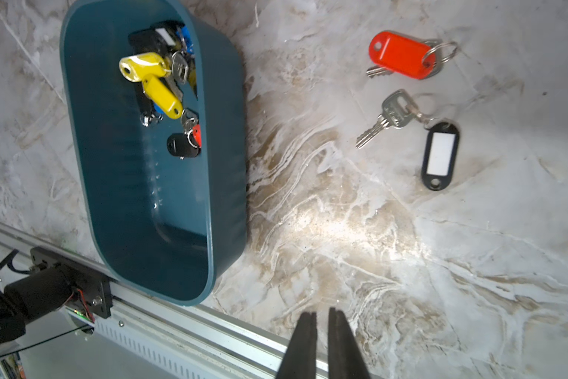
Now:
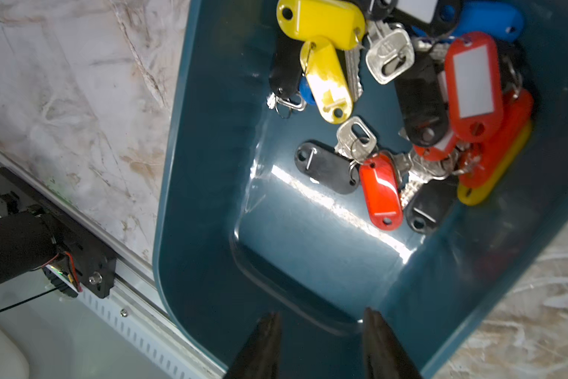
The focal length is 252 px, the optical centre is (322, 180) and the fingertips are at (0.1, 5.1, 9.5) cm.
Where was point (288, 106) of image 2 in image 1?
[155, 120]
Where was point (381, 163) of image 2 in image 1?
[197, 126]
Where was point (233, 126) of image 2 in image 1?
[123, 141]
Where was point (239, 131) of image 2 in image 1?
[131, 145]
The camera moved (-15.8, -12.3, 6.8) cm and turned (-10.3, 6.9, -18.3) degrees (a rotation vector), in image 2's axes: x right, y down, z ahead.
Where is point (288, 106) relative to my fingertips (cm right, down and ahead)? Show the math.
In image 1: (155, 120)
Lens distortion: small
With the camera's turn undone = (155, 120) rotated by (10.3, -6.9, 18.3) degrees = (132, -4)
Parallax in x = 132 - 288 = -156 px
Pixels from centre = 132 - 322 = -190 px
Depth = (focal length × move right - pixels from centre × move ahead) / parallax = (252 × (-15.8) - (-190) × 6.8) / (-156) = (-3981.6 - (-1292)) / (-156) = -2689.6 / (-156) = 17.2 cm
Right of the camera ≈ -2.3 cm
Down from the camera ≈ -4.7 cm
Offset = (right, down, depth) - fingertips = (-2.3, -4.7, 17.2) - (0.1, 5.1, 9.5) = (-2.4, -9.8, 7.7) cm
Between the fingers? no
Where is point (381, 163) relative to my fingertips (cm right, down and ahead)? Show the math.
In image 1: (197, 126)
Lens distortion: small
With the camera's turn undone = (197, 126) rotated by (10.3, -6.9, 18.3) degrees = (181, 23)
Parallax in x = 181 - 381 = -200 px
Pixels from centre = 181 - 322 = -141 px
Depth = (focal length × move right - pixels from centre × move ahead) / parallax = (252 × (-15.8) - (-141) × 6.8) / (-200) = (-3981.6 - (-958.8)) / (-200) = -3022.8 / (-200) = 15.1 cm
Right of the camera = (x - centre x) × depth / focal length = (381 - 322) × 15.1 / 252 = 3.5 cm
Down from the camera = (y - centre y) × depth / focal length = (163 - 180) × 15.1 / 252 = -1.0 cm
Offset = (right, down, depth) - fingertips = (3.5, -1.0, 15.1) - (0.1, 5.1, 9.5) = (3.4, -6.1, 5.6) cm
Between the fingers? no
